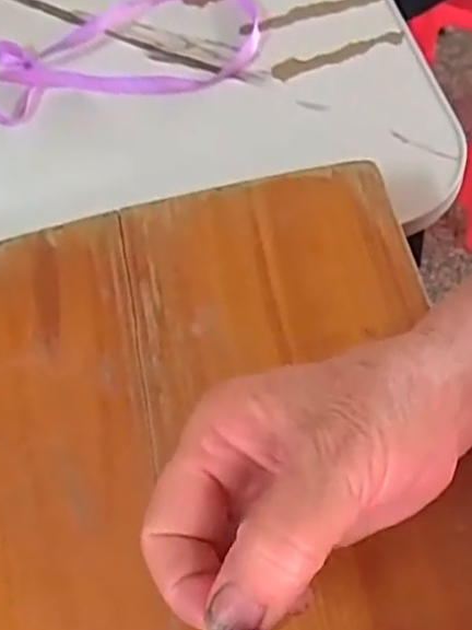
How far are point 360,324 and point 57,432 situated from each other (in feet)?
0.50

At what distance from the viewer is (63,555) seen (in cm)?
30.6

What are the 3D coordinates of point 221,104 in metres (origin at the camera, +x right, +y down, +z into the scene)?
(-0.008, -0.135, 0.510)

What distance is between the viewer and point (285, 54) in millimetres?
523

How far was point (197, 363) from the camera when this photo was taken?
1.155ft

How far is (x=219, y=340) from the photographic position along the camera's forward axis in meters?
0.36

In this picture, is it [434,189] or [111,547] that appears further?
[434,189]

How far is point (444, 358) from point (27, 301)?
233mm

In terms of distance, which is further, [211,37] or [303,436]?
[211,37]

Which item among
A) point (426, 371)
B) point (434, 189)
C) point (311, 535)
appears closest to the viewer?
point (311, 535)

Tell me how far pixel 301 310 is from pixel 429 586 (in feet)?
0.48

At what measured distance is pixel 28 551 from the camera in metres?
0.31

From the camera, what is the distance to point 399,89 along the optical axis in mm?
489

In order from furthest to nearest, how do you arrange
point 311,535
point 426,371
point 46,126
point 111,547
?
point 46,126, point 111,547, point 426,371, point 311,535

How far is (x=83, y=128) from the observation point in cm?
51.8

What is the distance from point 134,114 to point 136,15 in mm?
96

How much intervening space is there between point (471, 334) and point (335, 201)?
170 millimetres

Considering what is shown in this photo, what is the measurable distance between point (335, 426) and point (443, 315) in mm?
76

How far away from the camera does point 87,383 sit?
35.5cm

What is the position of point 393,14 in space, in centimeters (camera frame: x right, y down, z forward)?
(10.9, -20.0, 52.7)

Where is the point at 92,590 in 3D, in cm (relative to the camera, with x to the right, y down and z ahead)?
(-6.0, 11.6, 29.6)

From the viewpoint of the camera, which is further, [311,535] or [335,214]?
[335,214]

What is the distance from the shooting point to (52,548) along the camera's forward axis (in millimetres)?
308
